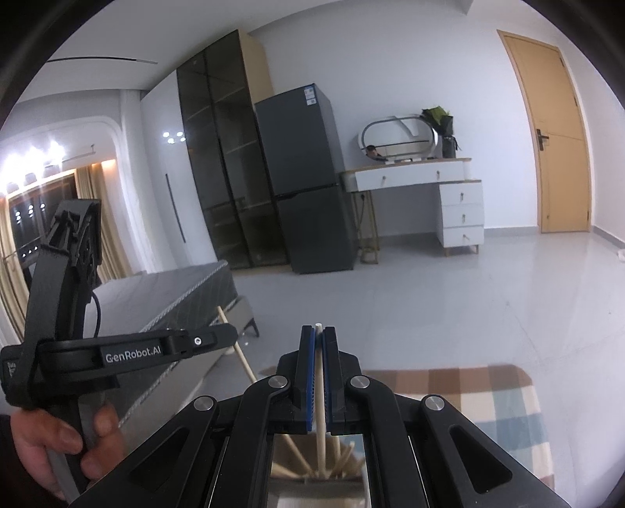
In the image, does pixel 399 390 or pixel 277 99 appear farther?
pixel 277 99

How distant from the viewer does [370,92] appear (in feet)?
5.284

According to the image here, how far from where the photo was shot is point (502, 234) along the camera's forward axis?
5.818 feet

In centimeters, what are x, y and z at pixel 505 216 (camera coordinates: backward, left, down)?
(-172.3, -175.6, -51.8)

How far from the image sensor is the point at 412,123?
5.321 ft

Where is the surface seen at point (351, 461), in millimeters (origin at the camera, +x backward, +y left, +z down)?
(-158, -28, 164)

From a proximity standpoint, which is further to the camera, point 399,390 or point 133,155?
point 133,155

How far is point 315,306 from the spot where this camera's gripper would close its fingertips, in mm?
1322

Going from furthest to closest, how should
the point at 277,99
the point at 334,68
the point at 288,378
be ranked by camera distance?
the point at 334,68
the point at 277,99
the point at 288,378

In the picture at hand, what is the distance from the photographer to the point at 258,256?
209.7cm

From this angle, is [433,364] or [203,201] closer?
[433,364]

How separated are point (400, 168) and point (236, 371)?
1535 millimetres

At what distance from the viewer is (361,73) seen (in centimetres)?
154.5

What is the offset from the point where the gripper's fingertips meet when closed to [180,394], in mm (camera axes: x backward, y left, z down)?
(-576, 517, 423)

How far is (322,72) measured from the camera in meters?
1.620

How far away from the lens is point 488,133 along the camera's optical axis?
57.14 inches

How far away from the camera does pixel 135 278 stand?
4.482ft

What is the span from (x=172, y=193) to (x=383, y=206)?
2117mm

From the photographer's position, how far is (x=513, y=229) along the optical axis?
1720 mm

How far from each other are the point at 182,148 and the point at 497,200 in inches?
118.25

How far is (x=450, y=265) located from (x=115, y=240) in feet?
14.905

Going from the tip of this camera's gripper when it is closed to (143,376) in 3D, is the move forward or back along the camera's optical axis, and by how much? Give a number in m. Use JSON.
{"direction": "forward", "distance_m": 0.460}

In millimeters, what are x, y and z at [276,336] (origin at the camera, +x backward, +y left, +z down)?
(-1229, 222, 343)

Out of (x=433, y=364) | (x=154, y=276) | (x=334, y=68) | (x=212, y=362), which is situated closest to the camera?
(x=433, y=364)

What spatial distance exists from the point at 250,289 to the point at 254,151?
109.9 centimetres

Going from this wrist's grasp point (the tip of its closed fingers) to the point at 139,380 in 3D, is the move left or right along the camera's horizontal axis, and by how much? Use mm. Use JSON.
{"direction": "left", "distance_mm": 591}

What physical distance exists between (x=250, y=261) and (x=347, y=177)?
1143 millimetres
